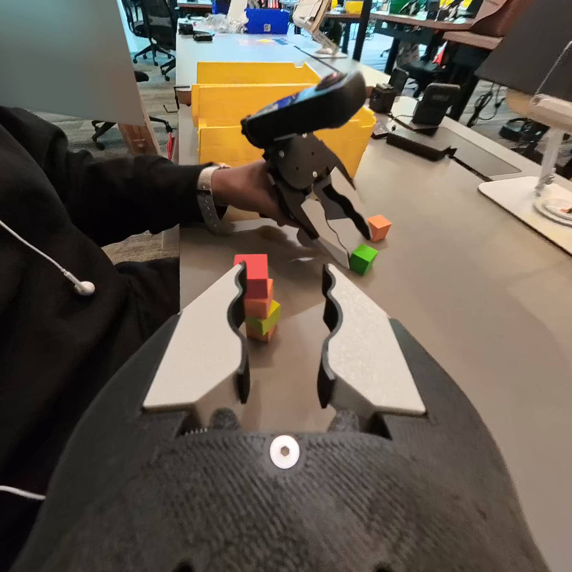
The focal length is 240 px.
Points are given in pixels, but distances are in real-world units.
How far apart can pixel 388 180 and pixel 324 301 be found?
1.084 ft

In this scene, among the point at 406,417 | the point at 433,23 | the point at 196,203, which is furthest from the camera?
the point at 433,23

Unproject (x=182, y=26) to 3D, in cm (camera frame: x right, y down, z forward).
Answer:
(-57.6, -144.9, 133.9)

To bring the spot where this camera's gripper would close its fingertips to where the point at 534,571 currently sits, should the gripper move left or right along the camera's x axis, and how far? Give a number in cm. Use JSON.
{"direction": "right", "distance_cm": 4.0}

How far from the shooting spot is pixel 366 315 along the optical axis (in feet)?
0.304

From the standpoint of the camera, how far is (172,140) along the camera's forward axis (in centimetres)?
153.3

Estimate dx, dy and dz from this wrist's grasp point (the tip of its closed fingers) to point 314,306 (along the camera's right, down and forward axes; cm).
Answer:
(3.4, 3.9, 12.8)

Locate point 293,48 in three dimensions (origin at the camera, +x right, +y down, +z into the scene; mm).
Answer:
(35, -1192, 1206)

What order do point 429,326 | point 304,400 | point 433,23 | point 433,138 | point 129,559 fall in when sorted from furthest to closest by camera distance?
point 433,23, point 433,138, point 429,326, point 304,400, point 129,559

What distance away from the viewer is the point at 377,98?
2.289 ft

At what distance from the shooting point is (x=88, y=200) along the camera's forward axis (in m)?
0.318

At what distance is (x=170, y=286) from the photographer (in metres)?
0.391

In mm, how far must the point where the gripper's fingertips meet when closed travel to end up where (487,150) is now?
712

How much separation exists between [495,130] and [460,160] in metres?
3.087

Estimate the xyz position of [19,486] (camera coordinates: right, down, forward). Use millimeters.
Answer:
(-183, 138, 165)

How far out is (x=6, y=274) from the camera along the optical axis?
7.19 inches

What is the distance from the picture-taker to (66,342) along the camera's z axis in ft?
0.665

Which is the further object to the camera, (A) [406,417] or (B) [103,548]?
(A) [406,417]

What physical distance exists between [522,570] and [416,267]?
0.327 metres

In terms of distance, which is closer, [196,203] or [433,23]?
[196,203]

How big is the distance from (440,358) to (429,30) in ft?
9.220

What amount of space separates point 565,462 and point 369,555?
0.281 meters

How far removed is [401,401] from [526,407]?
25.7 centimetres

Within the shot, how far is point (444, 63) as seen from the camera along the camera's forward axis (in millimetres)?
2328

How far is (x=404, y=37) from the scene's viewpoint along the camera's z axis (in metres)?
2.123

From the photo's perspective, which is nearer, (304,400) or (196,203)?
(304,400)

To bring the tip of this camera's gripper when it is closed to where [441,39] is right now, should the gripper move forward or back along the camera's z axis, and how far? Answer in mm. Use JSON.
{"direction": "forward", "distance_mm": 1704}
